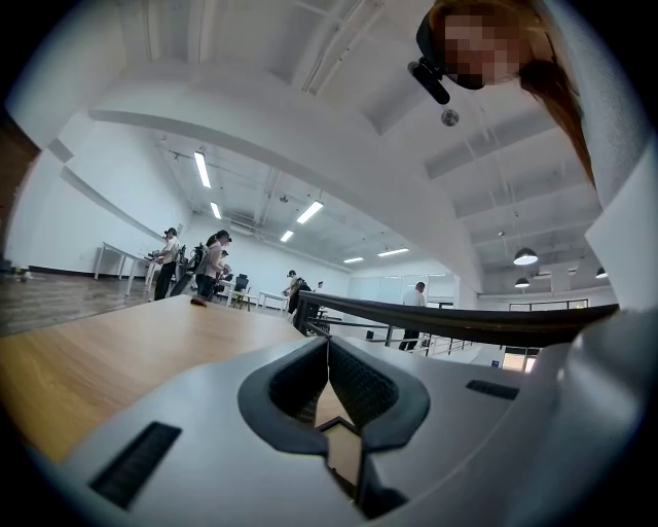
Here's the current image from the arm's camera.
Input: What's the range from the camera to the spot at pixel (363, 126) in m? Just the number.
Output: 1.83
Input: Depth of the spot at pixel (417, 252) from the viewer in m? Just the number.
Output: 5.00
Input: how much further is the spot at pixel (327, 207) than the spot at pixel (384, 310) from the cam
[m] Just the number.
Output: 3.26
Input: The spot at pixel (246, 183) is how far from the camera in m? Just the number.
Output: 3.31
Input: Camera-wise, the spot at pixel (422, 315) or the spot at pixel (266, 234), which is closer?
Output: spot at pixel (422, 315)
